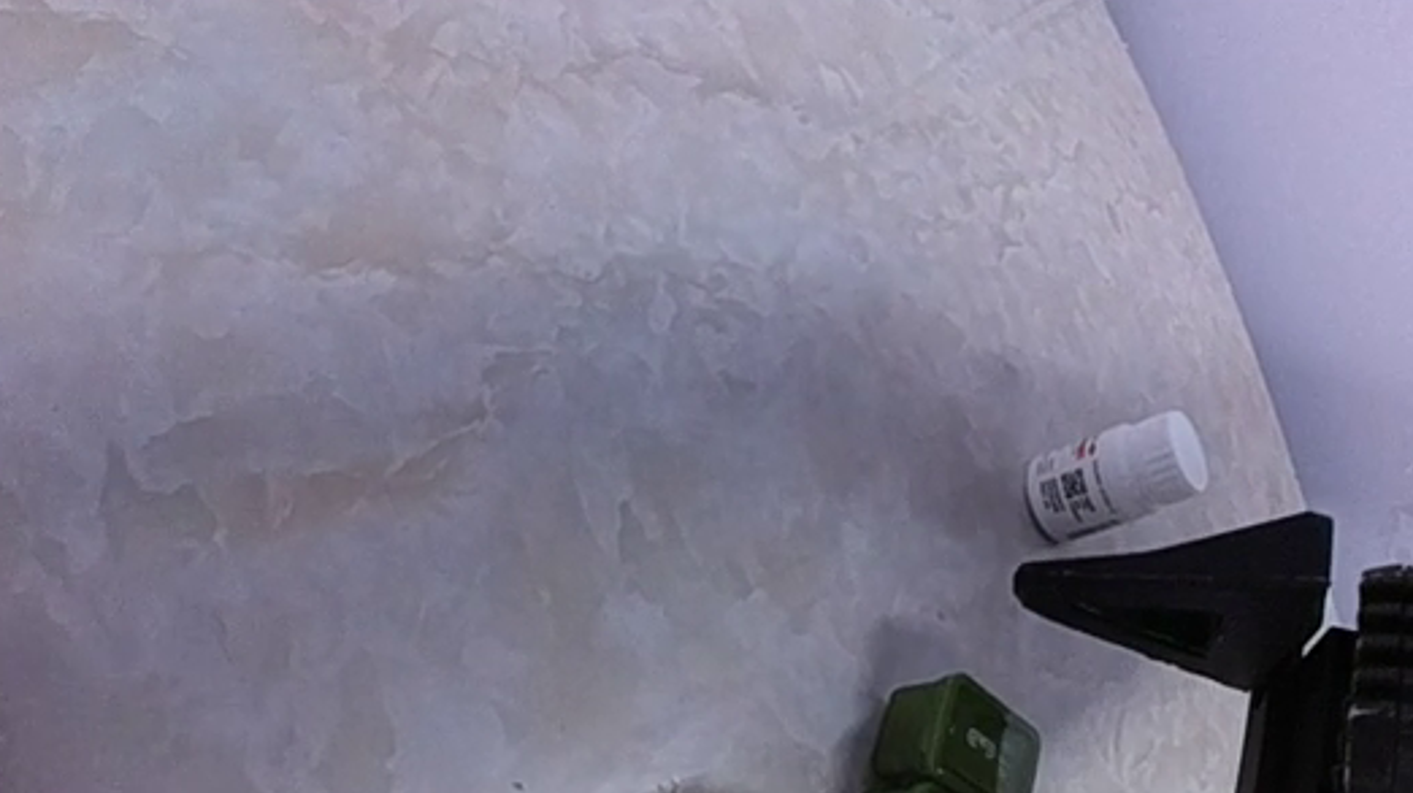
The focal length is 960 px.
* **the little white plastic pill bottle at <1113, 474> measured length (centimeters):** 6.4
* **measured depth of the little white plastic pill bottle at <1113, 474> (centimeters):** 30.9
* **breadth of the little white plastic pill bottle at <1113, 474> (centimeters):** 3.1
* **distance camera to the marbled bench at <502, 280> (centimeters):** 20.2
